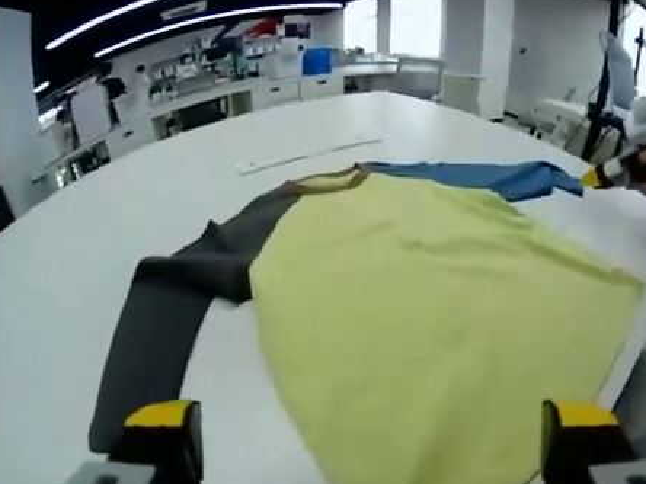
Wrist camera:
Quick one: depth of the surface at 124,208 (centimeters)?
49.9 cm.

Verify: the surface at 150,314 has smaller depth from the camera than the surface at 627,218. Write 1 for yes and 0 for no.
1

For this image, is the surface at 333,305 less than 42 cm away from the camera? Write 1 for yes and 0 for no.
1

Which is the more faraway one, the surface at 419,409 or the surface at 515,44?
The surface at 515,44.

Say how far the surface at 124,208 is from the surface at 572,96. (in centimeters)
365.4 cm.

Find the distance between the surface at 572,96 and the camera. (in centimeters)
214.9 cm.

